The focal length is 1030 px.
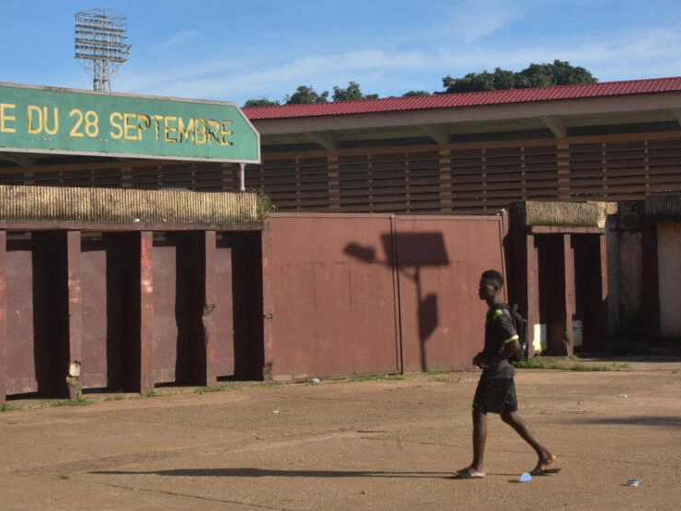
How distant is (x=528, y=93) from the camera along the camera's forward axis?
26.1 m

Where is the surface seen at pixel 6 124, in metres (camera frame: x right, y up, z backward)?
(-4.42, 1.73, -13.64)

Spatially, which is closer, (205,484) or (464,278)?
(205,484)

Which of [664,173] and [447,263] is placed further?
[664,173]

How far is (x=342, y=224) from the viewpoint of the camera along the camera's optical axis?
16579mm

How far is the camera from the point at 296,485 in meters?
8.01

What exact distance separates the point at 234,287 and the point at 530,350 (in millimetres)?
6154

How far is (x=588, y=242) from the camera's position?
20.9m

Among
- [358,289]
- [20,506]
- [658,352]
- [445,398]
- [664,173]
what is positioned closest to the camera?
[20,506]

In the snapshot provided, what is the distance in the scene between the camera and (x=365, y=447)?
9.82 meters

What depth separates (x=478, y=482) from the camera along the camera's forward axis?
801 centimetres

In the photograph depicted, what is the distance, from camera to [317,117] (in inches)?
1019

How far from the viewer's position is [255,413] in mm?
12532

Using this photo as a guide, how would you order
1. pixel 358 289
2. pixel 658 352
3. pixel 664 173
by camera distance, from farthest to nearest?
pixel 664 173
pixel 658 352
pixel 358 289

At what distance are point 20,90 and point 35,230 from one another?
1.95m

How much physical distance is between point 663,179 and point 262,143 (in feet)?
34.0

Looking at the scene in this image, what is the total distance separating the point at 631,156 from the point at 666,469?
59.3 ft

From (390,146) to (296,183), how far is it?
2.66 m

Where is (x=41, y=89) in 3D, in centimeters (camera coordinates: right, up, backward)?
(-405, 225, -1399)

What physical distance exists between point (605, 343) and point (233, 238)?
8657 mm

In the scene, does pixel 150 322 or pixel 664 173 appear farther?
pixel 664 173

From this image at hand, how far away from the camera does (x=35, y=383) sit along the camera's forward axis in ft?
45.0

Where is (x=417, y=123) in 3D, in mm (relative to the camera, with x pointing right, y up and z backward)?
(1895, 3242, -25513)
